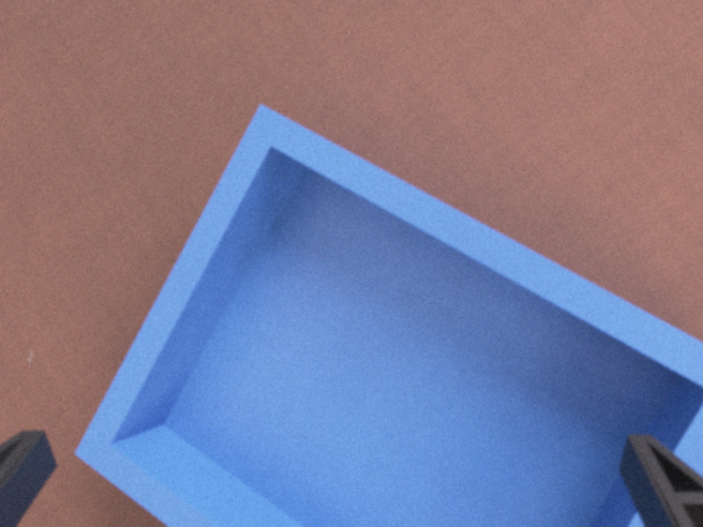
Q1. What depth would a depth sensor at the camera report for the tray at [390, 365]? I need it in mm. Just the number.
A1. 149

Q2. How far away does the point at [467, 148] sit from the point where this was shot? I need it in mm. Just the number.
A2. 149

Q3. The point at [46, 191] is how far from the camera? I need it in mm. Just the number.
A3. 187

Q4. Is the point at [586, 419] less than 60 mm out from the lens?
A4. No

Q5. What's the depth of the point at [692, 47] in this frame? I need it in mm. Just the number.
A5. 134

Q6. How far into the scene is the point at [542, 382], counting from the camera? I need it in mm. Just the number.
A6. 137

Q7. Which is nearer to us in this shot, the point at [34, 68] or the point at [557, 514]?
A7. point at [557, 514]

